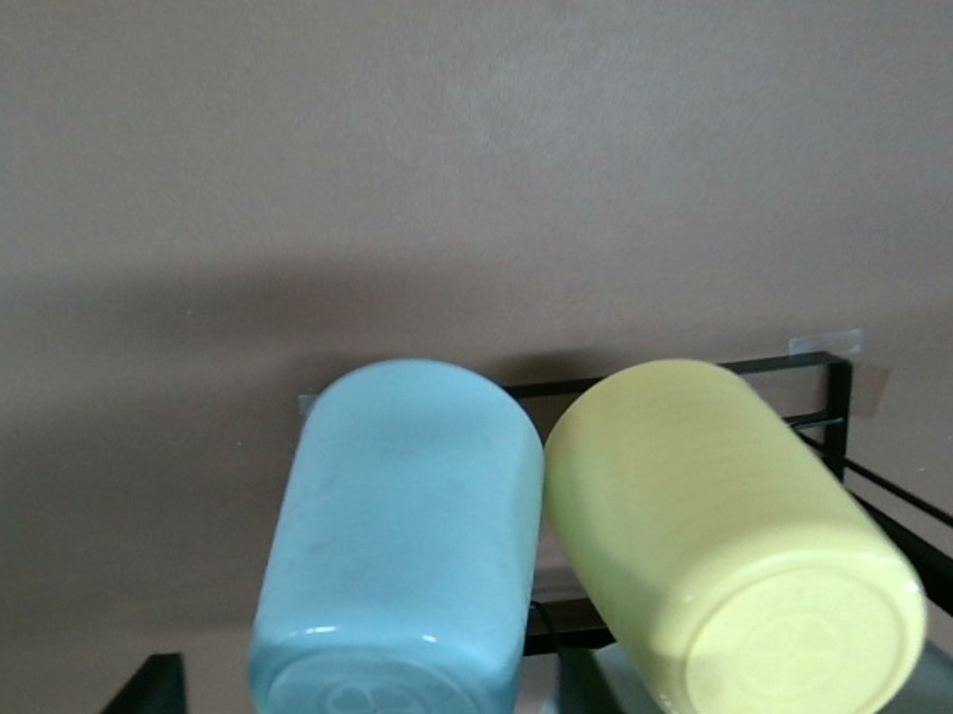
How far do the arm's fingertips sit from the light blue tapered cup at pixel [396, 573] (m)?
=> 0.042 metres.
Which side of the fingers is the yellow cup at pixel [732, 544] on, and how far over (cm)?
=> 7.2 centimetres right.
